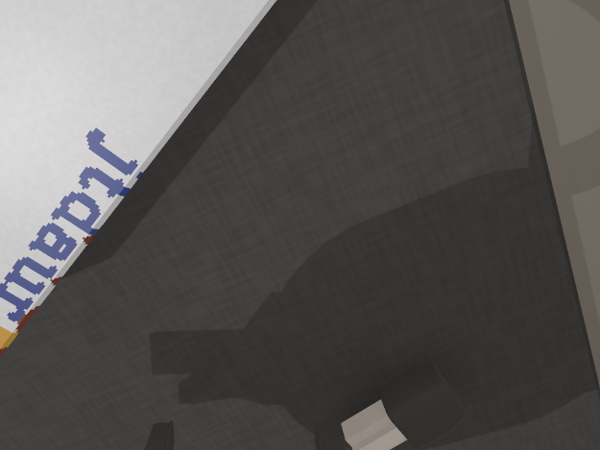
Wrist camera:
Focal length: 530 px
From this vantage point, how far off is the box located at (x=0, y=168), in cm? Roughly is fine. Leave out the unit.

7

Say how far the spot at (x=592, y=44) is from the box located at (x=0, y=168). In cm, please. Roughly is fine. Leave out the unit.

114

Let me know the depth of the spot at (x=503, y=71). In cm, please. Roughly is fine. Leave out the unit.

13

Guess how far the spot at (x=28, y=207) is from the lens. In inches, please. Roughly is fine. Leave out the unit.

3

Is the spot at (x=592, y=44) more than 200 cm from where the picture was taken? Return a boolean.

false

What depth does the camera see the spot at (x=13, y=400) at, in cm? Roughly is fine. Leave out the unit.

15

